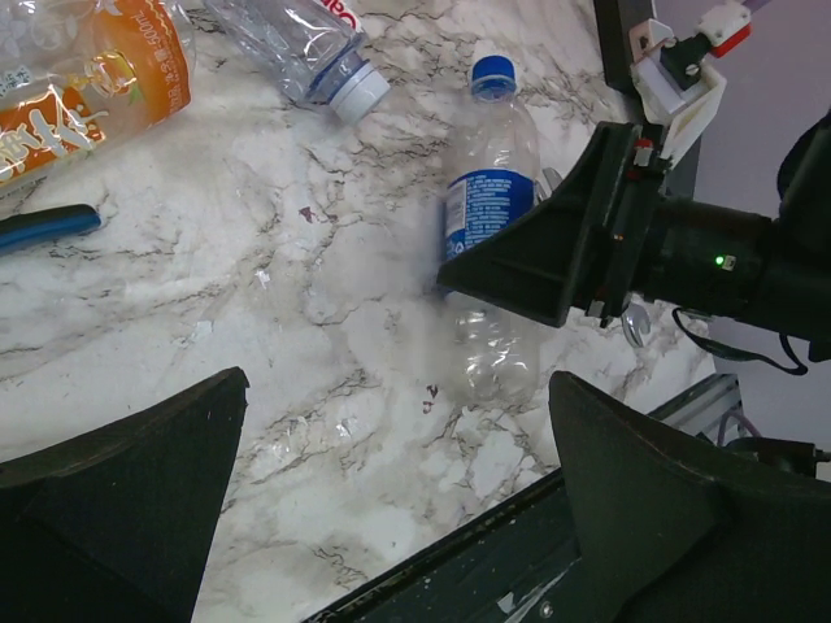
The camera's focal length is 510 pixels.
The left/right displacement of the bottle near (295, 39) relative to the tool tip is 6.1 cm to the left.
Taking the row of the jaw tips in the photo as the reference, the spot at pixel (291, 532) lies below it.
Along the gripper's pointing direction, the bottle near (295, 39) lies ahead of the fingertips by 21.3 cm.
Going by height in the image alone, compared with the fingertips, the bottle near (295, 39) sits higher.
